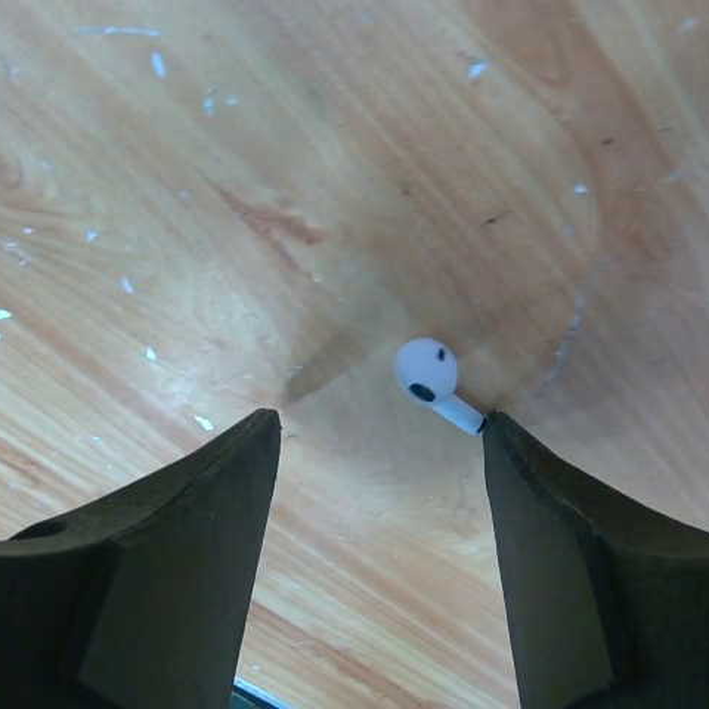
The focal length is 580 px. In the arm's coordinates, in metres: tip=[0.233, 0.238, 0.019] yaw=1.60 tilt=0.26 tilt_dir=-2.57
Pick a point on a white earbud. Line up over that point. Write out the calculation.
White earbud: pixel (427, 365)
Where the gripper would land: (383, 411)
Gap right in the image ≈ 0.012 m
Gap up in the image ≈ 0.021 m
Image right, in the arm's axes = (cos(yaw), sin(yaw)) = (cos(1.60), sin(1.60)) = (-0.029, 1.000)
Image up, in the arm's axes = (-sin(yaw), cos(yaw)) = (-1.000, -0.029)
Move = gap right · image right + gap up · image up = 0.012 · (-0.029, 1.000) + 0.021 · (-1.000, -0.029) = (-0.021, 0.011) m
New position = tip + move = (0.233, 0.238) + (-0.021, 0.011) = (0.212, 0.249) m
Distance to move = √((-0.021)² + 0.011²) = 0.024 m
Lined up before moving (within 0.02 m)? 0.024 ≥ 0.02, so no
